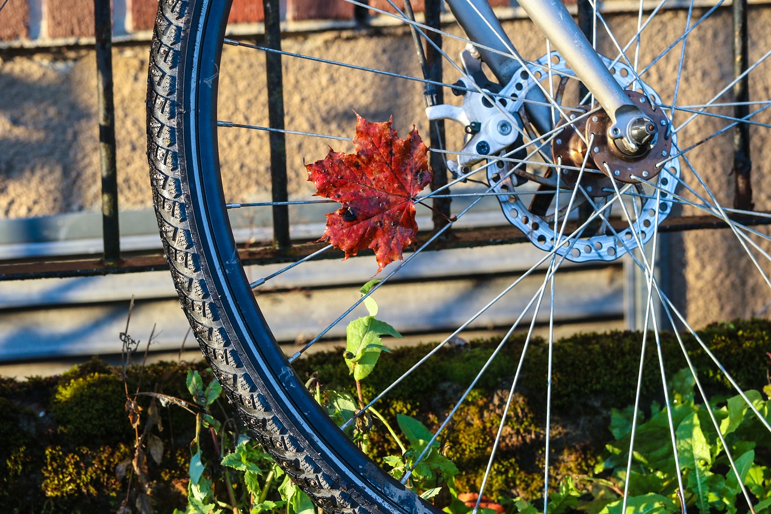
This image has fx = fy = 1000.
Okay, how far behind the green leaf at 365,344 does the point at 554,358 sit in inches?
7.1 in farther.
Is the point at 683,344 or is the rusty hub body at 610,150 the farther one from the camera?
The point at 683,344 is the farther one.
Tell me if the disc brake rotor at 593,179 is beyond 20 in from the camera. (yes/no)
Yes.
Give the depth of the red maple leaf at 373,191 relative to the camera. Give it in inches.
The camera is 30.1 in from the red maple leaf at 373,191.
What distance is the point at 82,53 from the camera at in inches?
About 44.8 in from the camera.
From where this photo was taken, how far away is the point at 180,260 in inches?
That's 26.7 in.
